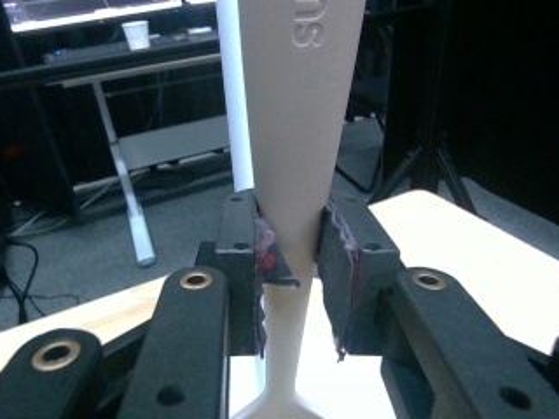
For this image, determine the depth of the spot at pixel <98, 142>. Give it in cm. about 175.3 centimeters
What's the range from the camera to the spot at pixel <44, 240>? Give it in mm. about 1571 millimeters
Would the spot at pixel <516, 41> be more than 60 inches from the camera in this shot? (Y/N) N
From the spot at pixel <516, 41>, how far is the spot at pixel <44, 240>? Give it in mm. about 1905 millimeters
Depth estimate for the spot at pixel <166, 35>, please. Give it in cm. about 137.9 centimeters
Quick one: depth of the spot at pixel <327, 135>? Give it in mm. about 85 millimeters
